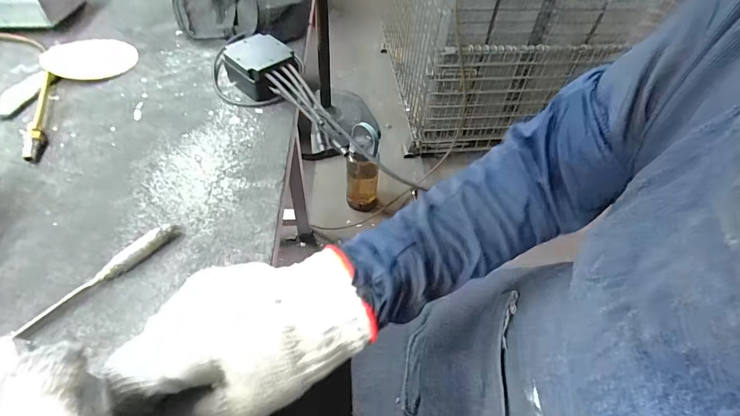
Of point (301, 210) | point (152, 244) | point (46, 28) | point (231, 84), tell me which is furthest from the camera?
point (301, 210)

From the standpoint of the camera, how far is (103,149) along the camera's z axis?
0.446 metres

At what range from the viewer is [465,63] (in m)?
1.228

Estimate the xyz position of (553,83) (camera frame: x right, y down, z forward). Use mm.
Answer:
(641, -437, 1309)

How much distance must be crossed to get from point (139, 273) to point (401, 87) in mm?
1579

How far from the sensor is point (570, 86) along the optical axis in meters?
0.271

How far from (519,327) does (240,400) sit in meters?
0.214

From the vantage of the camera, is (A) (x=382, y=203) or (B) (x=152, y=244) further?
(A) (x=382, y=203)

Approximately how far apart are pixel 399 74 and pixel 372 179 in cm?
72.8

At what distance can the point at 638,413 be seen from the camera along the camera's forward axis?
0.541 ft

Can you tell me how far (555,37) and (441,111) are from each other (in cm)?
42.3

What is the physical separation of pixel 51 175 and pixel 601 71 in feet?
1.776

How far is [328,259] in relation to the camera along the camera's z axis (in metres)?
0.256

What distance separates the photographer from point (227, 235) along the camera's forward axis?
374mm

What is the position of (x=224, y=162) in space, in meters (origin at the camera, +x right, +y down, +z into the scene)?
(-0.171, -0.053, 0.439)

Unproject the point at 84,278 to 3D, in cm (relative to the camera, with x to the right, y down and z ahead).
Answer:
(-25.8, 6.4, 33.8)

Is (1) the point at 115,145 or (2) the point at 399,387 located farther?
(1) the point at 115,145

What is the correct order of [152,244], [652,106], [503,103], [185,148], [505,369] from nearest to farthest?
[652,106], [505,369], [152,244], [185,148], [503,103]

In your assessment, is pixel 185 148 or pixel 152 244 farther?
pixel 185 148

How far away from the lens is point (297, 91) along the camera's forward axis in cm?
46.5

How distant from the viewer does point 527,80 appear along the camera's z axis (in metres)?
1.283

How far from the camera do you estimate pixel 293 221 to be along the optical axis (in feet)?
3.977

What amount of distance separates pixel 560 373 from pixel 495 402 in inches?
2.44
